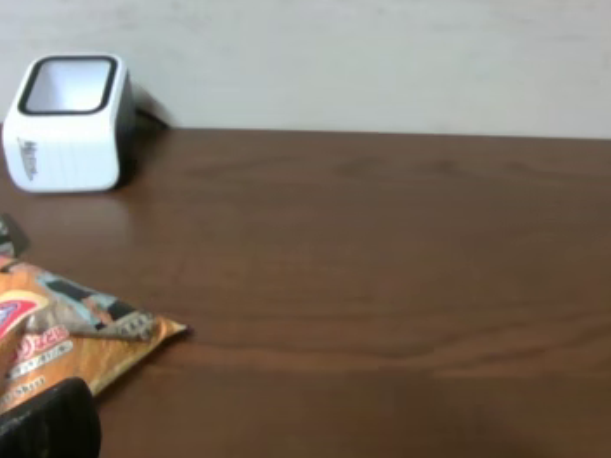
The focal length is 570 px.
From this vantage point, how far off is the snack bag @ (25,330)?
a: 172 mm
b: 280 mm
b
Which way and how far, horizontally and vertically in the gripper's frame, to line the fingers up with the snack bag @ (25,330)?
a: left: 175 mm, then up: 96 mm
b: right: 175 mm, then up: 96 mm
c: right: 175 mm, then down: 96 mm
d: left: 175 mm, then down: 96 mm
d
